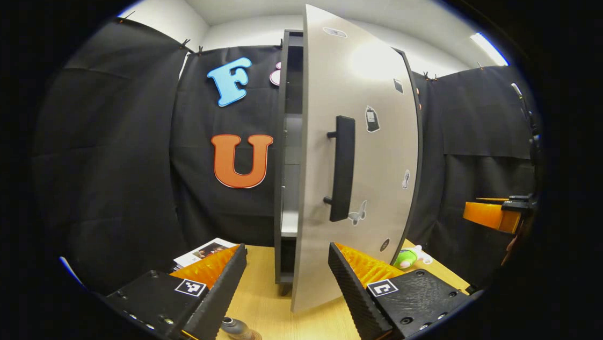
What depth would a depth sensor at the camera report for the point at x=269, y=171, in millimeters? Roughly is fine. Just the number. 834
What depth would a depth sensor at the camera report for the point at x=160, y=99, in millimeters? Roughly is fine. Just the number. 599
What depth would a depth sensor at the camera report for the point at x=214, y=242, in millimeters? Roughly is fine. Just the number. 610
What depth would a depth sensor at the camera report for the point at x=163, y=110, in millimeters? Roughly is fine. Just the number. 634
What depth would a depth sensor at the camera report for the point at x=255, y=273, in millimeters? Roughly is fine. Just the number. 576
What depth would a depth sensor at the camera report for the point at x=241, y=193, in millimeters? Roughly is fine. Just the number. 822
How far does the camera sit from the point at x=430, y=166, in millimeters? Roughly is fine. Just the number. 997
